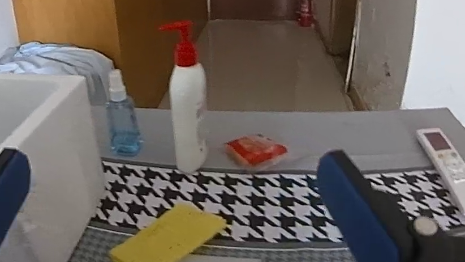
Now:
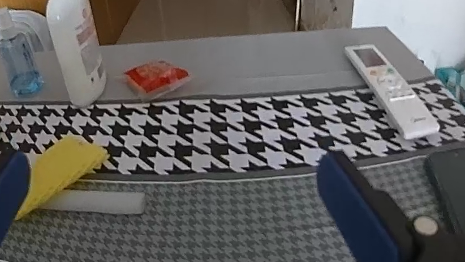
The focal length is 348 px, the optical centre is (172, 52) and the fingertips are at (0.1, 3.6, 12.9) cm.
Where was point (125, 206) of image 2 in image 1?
out of view
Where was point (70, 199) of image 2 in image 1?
out of view
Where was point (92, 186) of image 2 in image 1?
[209, 251]
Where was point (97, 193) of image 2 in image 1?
[216, 258]
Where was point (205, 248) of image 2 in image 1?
out of view
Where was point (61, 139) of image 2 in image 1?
[173, 204]
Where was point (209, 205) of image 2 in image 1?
out of view
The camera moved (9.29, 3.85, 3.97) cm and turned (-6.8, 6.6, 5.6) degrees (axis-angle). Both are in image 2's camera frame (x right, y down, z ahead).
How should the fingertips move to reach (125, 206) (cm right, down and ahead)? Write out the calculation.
In image 1: out of view, so can't triangulate
Depth: about 26.6 cm
Right of the camera: about -3.9 cm
Down from the camera: about 12.7 cm
From the fingertips = (right, down, depth) - fingertips = (-3.9, 12.7, 26.6) - (0.1, 3.6, 12.9) = (-4.0, 9.1, 13.7) cm
Between the fingers? no
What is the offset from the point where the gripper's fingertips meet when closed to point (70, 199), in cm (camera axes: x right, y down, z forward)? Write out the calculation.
In image 1: out of view, so can't triangulate
Depth: about 27.6 cm
Right of the camera: about -9.0 cm
Down from the camera: about 12.8 cm
From the fingertips = (right, down, depth) - fingertips = (-9.0, 12.8, 27.6) - (0.1, 3.6, 12.9) = (-9.1, 9.2, 14.7) cm
Between the fingers? no
